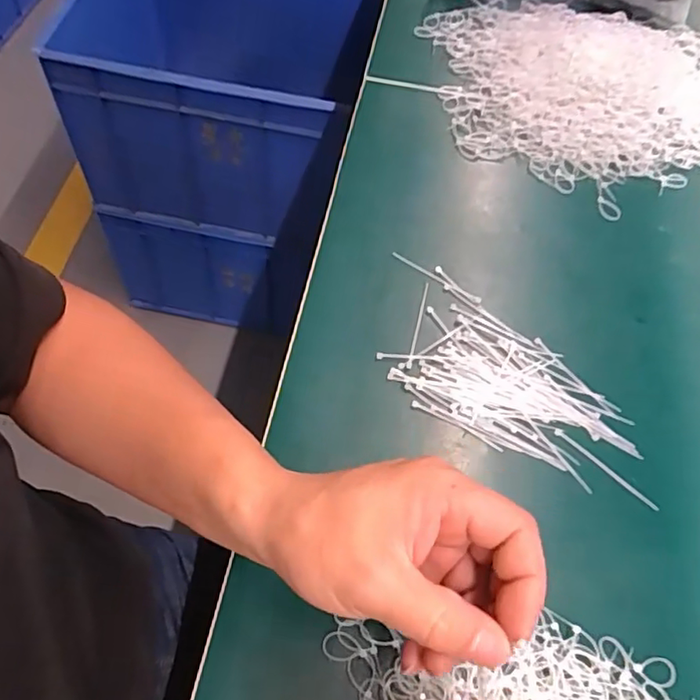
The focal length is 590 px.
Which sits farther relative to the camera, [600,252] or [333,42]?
[333,42]

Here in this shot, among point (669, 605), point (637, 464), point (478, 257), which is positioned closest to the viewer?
point (669, 605)

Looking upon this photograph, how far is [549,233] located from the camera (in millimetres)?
506

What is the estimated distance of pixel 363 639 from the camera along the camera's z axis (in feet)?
1.028

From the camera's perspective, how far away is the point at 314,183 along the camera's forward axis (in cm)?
95.4

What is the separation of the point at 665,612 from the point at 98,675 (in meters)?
0.326

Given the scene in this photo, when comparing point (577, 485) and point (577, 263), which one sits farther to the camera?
point (577, 263)

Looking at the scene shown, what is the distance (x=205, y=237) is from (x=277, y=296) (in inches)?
7.13

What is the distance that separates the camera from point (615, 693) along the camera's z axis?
0.304m

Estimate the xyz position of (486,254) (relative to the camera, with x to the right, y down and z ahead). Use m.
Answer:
(0.106, -0.072, 0.484)

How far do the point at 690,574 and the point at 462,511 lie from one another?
21.1cm

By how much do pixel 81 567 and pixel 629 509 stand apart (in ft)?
1.111

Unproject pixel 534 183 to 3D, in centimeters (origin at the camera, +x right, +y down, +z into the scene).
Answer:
(15.8, -14.0, 54.1)

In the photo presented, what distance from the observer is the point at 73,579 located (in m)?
0.298

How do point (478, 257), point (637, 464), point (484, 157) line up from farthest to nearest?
point (484, 157) → point (478, 257) → point (637, 464)

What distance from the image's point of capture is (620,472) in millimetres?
391

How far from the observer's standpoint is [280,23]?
3.870 feet

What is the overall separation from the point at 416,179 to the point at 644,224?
0.192 metres

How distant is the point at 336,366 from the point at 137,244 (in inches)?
33.32

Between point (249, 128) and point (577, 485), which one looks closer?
point (577, 485)

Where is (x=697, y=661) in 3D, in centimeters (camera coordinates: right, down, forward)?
(19.6, 17.7, 32.4)

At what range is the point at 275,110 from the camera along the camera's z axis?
852 millimetres

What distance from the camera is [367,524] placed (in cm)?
23.0
